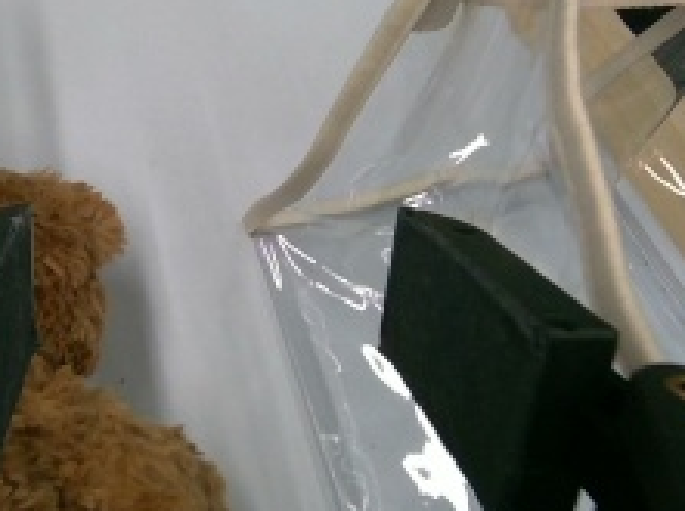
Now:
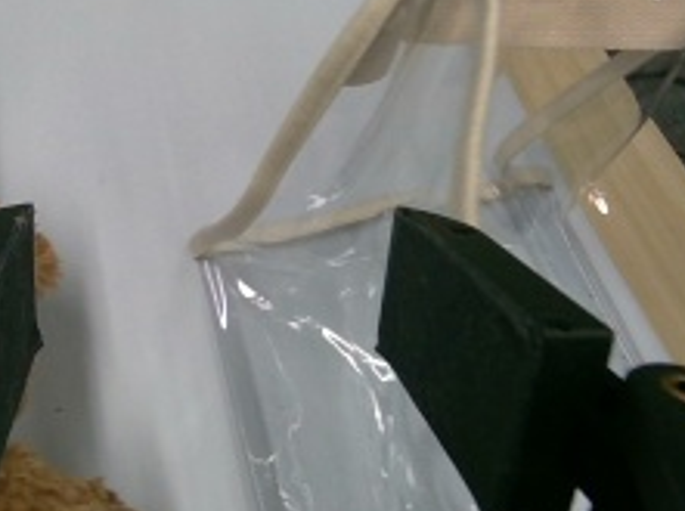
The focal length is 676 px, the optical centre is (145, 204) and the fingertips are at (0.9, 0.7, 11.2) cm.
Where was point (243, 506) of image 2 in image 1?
[313, 477]
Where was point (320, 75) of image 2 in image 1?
[389, 21]
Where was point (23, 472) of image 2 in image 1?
[112, 410]
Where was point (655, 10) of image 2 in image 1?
out of view
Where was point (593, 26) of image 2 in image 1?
out of view
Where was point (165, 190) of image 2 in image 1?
[215, 172]
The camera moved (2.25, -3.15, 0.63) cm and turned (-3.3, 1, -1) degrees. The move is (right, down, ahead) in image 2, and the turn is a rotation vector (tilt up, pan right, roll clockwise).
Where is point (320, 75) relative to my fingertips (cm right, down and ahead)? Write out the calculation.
Same point in image 1: (389, 21)
Lens distortion: small
Corrected for the turn = (389, 21) rotated by (3.3, -1, 1) degrees = (383, -16)
Disparity in y = -16 - 75 = -91 px
Pixels from centre = -16 - 204 = -220 px
Depth = (focal length · move down - pixels from centre · move ahead) / disparity = (676 · (-3.15) - (-220) · 0.63) / (-91) = (-2129.4 - (-138.6)) / (-91) = -1990.8 / (-91) = 21.9 cm
Right of the camera = (x - centre x) · depth / focal length = (320 - 145) · 21.9 / 676 = 5.7 cm
Down from the camera = (y - centre y) · depth / focal length = (75 - 204) · 21.9 / 676 = -4.2 cm
Offset = (right, down, depth) - fingertips = (5.7, -4.2, 21.9) - (0.9, 0.7, 11.2) = (4.8, -4.9, 10.7) cm
Between the fingers? no
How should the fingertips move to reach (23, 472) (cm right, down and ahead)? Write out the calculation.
Same point in image 1: (112, 410)
Lens distortion: small
Corrected for the turn = (112, 410) rotated by (3.3, -1, 1) degrees = (98, 368)
Disparity in y = 368 - 472 = -104 px
Pixels from centre = 368 - 204 = 164 px
Depth = (focal length · move down - pixels from centre · move ahead) / disparity = (676 · (-3.15) - 164 · 0.63) / (-104) = (-2129.4 - 103.32) / (-104) = -2232.72 / (-104) = 21.5 cm
Right of the camera = (x - centre x) · depth / focal length = (23 - 145) · 21.5 / 676 = -3.9 cm
Down from the camera = (y - centre y) · depth / focal length = (472 - 204) · 21.5 / 676 = 8.5 cm
Offset = (right, down, depth) - fingertips = (-3.9, 8.5, 21.5) - (0.9, 0.7, 11.2) = (-4.8, 7.8, 10.3) cm
Between the fingers? no
